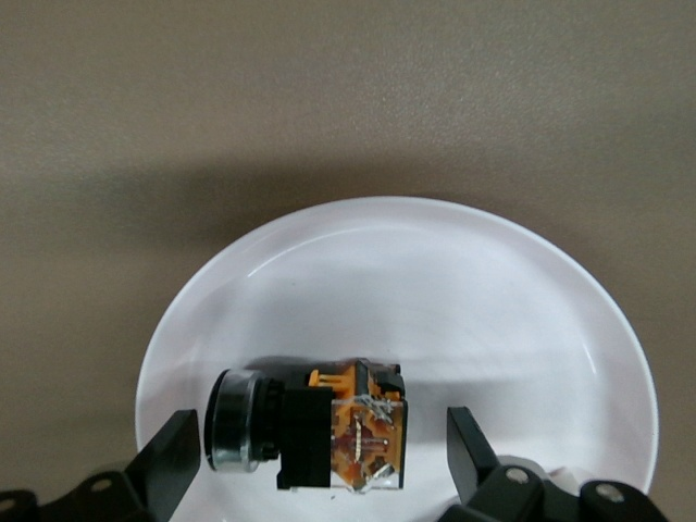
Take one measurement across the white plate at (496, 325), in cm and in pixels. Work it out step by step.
Actual size ~ 17.2 cm
Edges: (145, 359), (644, 359)
Apparent size = 644 - 145 = 499 px
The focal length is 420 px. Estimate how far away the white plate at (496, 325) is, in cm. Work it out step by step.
Distance from the camera = focal length * actual size / apparent size = 420 * 17.2 / 499 = 14.5 cm
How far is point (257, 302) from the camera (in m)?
0.155
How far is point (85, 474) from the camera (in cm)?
18.6
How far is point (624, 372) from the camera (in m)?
0.145
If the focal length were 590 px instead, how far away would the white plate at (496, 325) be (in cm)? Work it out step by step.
Distance from the camera = focal length * actual size / apparent size = 590 * 17.2 / 499 = 20.3 cm
